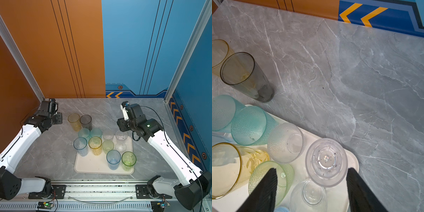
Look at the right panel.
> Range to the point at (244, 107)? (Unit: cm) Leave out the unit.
26.8
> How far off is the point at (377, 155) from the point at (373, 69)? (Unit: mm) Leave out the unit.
242
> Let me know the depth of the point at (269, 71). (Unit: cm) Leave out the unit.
43.5
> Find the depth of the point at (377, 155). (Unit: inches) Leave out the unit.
13.0
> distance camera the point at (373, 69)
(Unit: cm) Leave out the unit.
40.7
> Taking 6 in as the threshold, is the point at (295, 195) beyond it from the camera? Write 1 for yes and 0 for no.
1
